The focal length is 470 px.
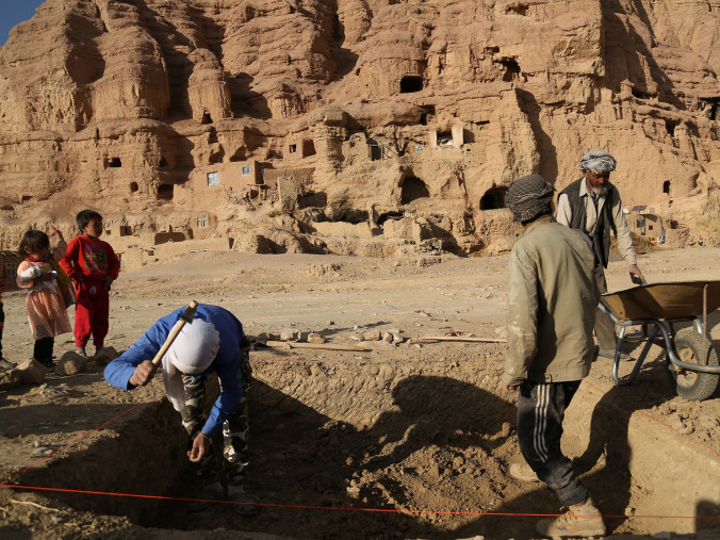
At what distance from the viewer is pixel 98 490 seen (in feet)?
9.07

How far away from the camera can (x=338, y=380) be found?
4474 mm

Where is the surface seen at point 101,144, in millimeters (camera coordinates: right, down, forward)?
(-18348, -8924, 33359)

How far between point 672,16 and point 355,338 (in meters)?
53.2

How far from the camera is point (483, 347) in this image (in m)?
5.03

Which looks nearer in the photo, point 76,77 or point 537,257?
point 537,257

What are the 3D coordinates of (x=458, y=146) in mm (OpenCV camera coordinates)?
(5729, -7180, 27536)

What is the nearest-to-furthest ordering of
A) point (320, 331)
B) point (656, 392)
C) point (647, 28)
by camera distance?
1. point (656, 392)
2. point (320, 331)
3. point (647, 28)

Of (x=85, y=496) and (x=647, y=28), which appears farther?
(x=647, y=28)

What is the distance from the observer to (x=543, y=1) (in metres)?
31.7

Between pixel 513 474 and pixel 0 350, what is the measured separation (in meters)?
4.89

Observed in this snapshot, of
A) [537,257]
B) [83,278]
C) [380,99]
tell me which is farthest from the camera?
[380,99]

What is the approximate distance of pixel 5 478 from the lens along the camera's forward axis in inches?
92.3

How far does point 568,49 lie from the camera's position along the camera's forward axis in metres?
30.1

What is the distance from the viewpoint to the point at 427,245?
2072 cm

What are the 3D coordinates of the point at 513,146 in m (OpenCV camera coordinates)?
(9.00, -7.22, 27.73)

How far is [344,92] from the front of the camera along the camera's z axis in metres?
36.4

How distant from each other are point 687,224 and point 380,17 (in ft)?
88.5

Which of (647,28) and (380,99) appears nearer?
(380,99)

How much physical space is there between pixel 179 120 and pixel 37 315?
3580 cm

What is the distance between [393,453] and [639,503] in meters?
1.78

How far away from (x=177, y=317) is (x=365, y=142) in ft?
88.5

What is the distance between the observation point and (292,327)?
22.2 feet
